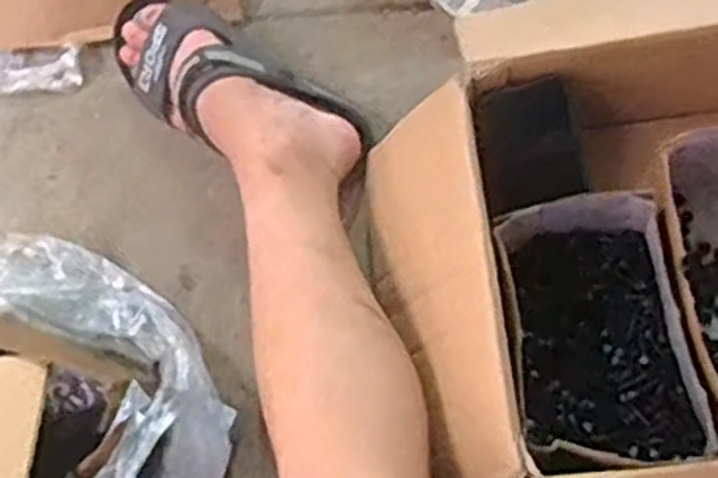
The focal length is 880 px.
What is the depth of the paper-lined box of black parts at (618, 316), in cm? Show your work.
Endpoints: (584, 193), (624, 468)
Physical size ≈ 20.9 cm
Size in the image = sqrt((624 - 584)^2 + (468 - 193)^2) = 278 px
Depth = focal length * physical size / size in the image = 880 * 20.9 / 278 = 66.2 cm
